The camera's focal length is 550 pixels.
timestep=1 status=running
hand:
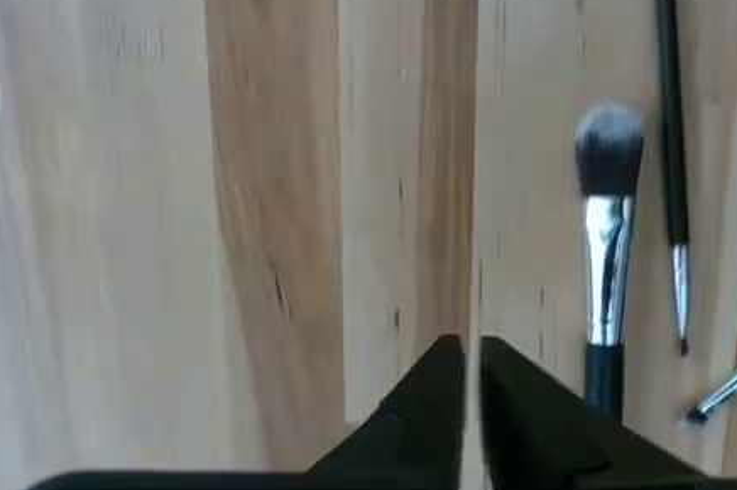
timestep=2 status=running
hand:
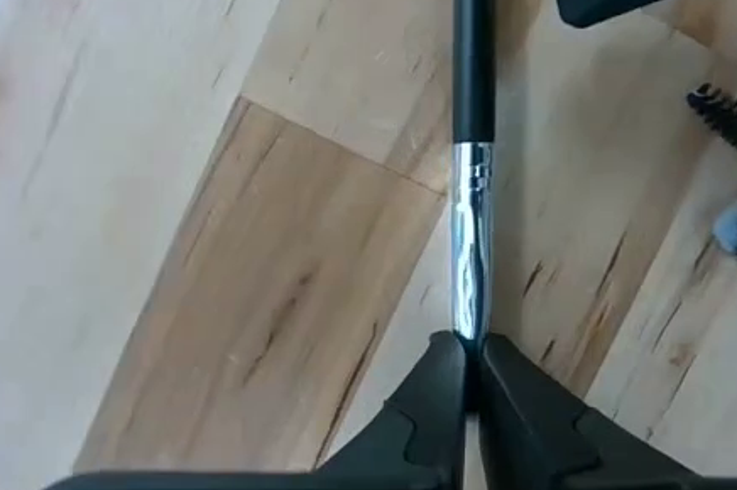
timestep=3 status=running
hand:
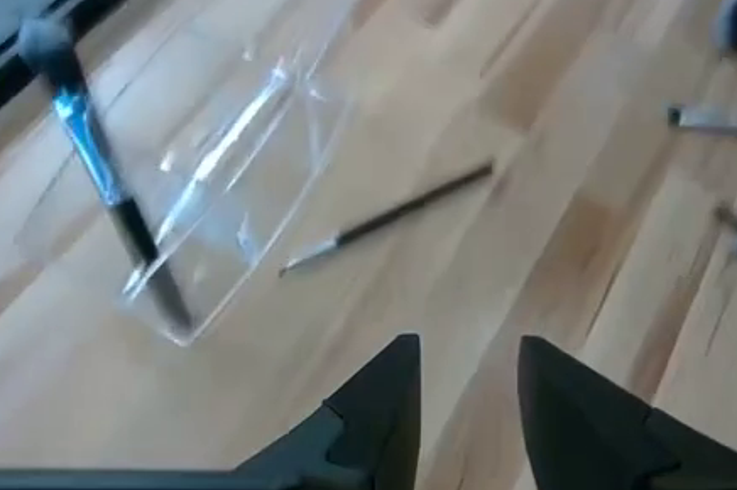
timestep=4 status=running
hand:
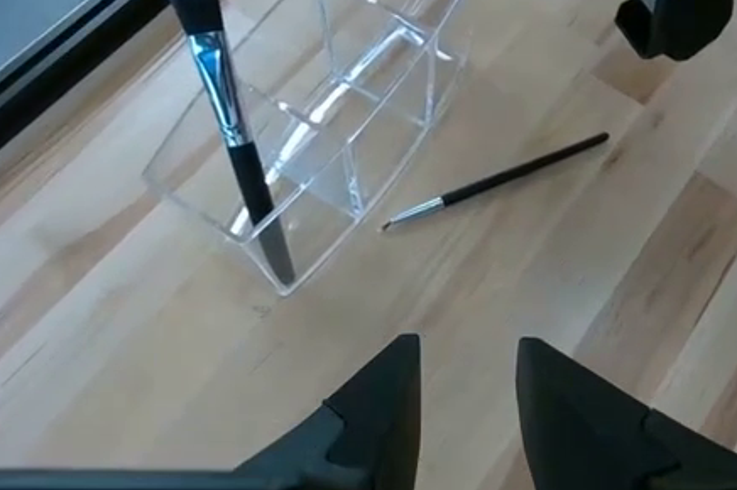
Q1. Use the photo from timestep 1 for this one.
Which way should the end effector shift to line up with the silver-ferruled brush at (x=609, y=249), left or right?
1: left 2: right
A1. 2

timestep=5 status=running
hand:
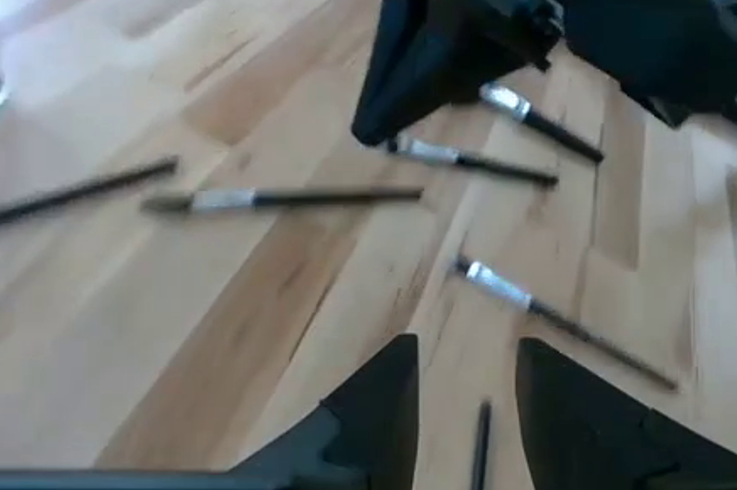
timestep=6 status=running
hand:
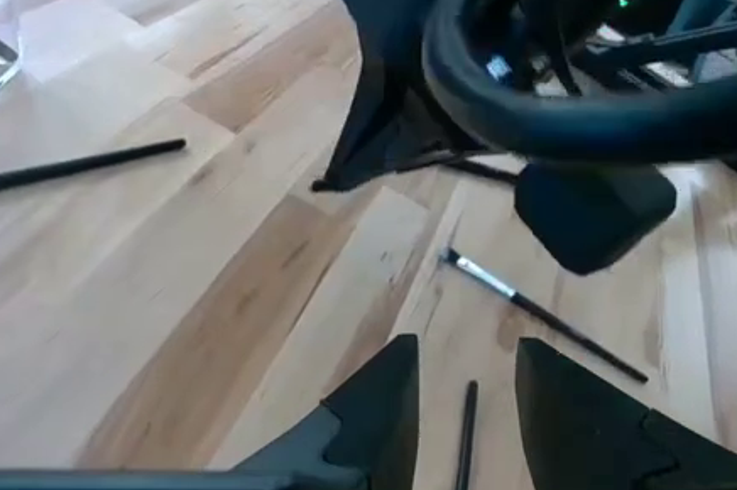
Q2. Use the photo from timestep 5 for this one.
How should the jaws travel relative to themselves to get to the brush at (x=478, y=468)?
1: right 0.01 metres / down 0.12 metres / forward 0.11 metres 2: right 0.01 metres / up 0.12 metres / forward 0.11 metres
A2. 1

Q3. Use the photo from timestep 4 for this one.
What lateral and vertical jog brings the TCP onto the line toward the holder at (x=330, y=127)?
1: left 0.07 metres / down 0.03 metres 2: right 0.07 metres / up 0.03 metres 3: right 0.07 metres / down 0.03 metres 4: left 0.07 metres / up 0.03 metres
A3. 4

